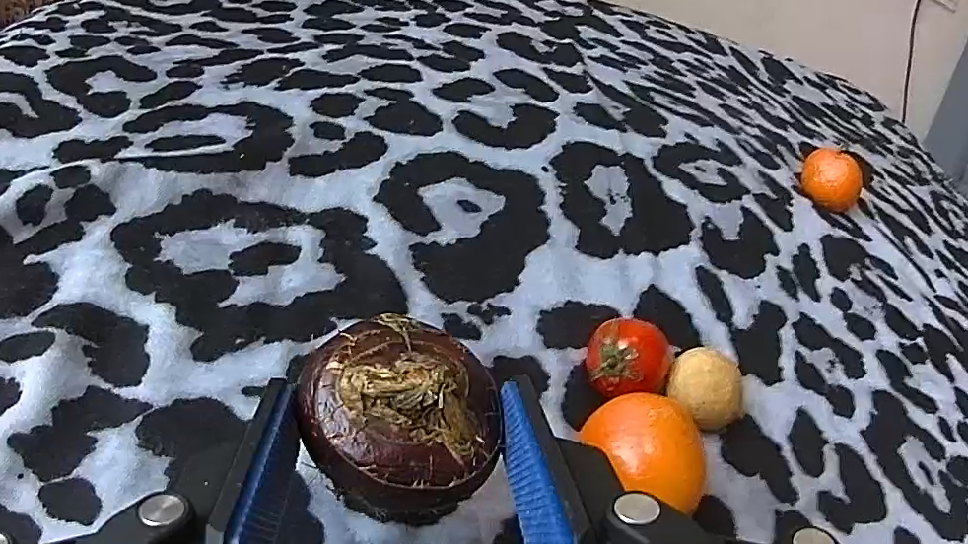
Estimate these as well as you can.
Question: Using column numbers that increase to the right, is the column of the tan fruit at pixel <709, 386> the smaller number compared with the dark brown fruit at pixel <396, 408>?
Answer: no

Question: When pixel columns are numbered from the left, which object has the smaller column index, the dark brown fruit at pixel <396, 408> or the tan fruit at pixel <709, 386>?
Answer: the dark brown fruit

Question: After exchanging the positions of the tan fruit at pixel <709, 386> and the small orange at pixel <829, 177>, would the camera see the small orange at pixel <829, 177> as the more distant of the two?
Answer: no

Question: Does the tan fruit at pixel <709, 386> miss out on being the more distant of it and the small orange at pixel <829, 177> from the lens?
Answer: yes

